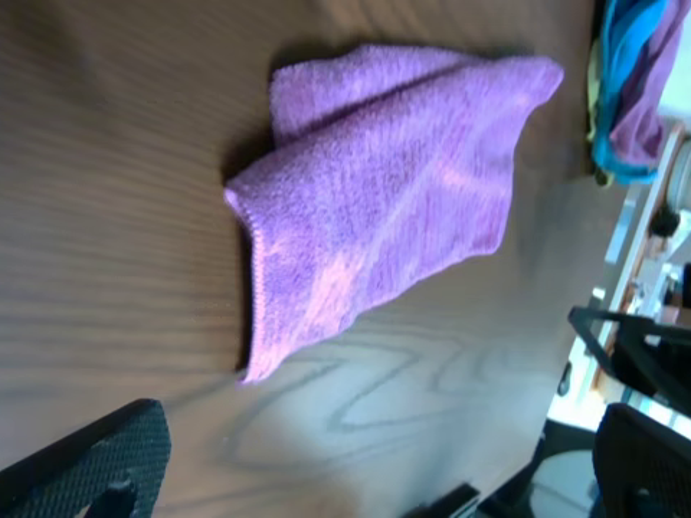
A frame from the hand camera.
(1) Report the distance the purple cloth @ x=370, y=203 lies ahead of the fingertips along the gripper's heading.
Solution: 0.159 m.
